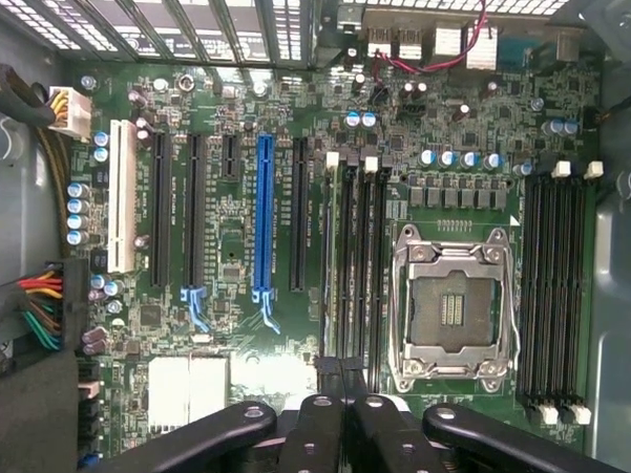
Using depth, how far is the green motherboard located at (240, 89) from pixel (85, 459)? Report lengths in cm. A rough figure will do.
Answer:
Roughly 24 cm
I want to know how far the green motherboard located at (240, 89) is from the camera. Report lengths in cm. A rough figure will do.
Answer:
Roughly 25 cm
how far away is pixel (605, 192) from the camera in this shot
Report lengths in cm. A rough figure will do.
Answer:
Roughly 25 cm
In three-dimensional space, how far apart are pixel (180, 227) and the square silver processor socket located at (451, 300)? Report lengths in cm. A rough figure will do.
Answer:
Roughly 17 cm
